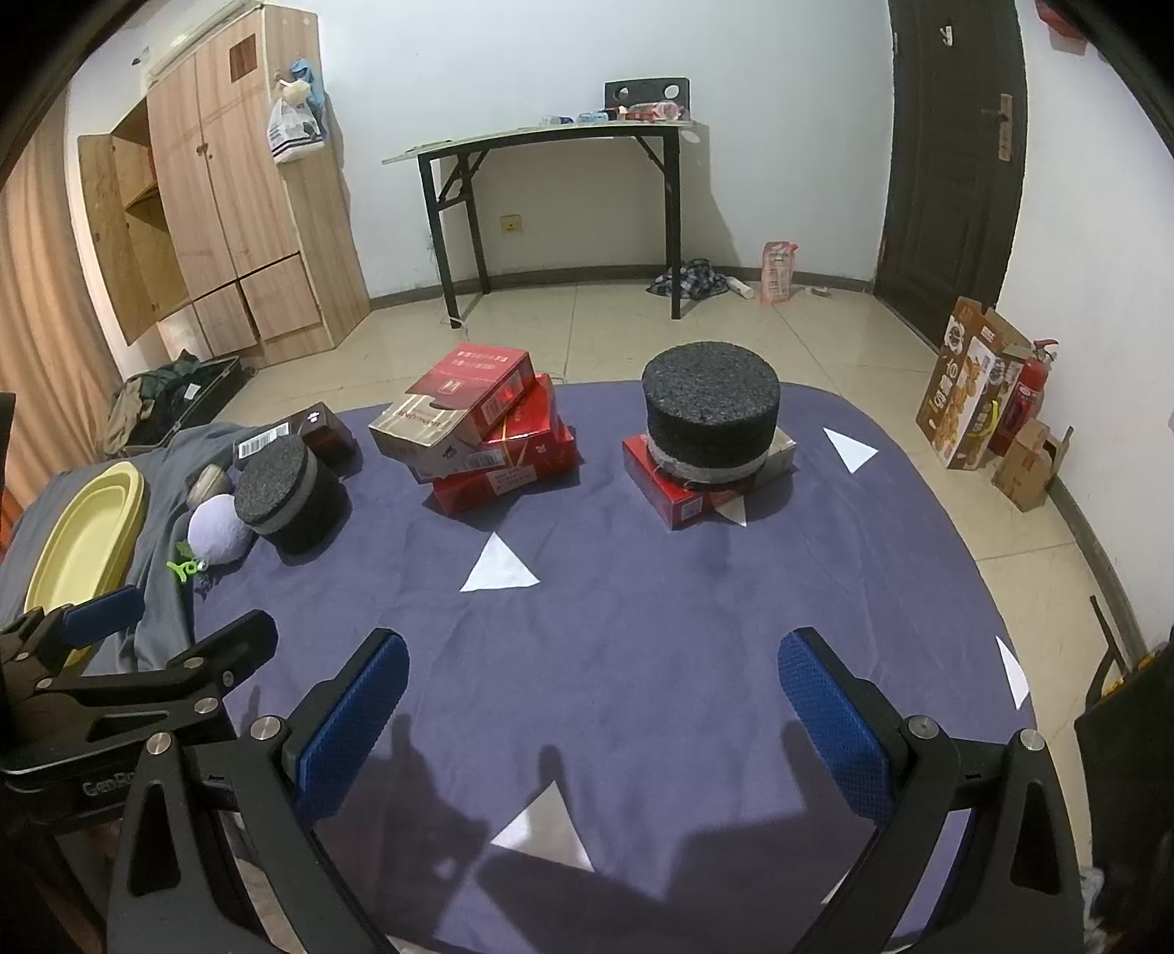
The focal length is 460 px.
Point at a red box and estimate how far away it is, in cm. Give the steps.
Pixel: (458, 492)
Endpoints: (439, 505), (574, 439)
Span in the image = √((574 - 439)² + (505 - 439)²) = 150 px
Real span ≈ 9.1 cm
Distance from the camera = focal length · real span / span in the image = 460 · 9.1 / 150 = 27.9 cm
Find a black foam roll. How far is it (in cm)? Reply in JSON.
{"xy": [711, 395], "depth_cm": 20.6}
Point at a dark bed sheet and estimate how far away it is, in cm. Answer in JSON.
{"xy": [625, 680], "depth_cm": 19.5}
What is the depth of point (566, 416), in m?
0.332
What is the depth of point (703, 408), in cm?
20.2
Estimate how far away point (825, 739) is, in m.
0.083
